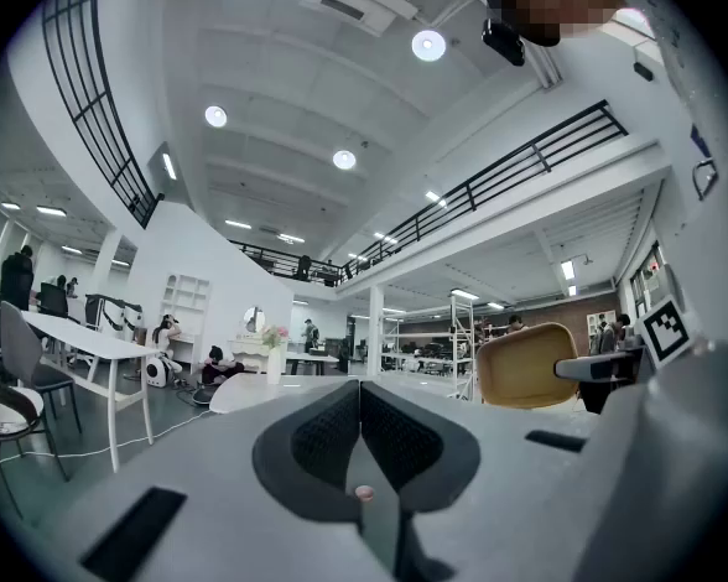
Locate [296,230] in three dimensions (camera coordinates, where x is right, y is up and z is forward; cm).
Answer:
(-301.6, 271.6, 786.8)

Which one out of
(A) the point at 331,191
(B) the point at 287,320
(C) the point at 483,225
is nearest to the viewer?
(C) the point at 483,225

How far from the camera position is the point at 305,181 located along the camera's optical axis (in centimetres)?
548.3

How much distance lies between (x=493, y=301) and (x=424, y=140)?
4883 millimetres

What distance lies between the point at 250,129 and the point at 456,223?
5520 mm

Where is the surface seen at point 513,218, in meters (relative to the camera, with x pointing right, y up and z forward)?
(1.952, 0.942, 1.998)

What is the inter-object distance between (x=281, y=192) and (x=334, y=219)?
2340mm

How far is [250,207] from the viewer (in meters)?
6.31

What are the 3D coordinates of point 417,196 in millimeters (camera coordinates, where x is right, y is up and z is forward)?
(1715, 2988, 5440)

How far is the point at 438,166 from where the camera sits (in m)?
4.15

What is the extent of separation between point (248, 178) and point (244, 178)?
14.0cm

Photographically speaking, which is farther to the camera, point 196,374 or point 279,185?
point 279,185

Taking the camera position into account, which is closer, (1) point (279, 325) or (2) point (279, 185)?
(1) point (279, 325)

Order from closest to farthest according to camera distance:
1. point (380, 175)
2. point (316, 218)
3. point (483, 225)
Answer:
point (483, 225)
point (380, 175)
point (316, 218)

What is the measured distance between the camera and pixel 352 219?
645.1 cm

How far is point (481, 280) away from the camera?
4.30 meters

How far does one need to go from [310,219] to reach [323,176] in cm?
223.5

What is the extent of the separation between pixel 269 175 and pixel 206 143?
2.22 m

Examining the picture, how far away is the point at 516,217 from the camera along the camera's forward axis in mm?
1957

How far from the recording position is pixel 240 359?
116.96 inches

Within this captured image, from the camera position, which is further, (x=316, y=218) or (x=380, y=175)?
(x=316, y=218)

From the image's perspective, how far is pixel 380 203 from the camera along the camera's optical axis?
517.3 centimetres

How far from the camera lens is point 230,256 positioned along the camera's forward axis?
11.445ft
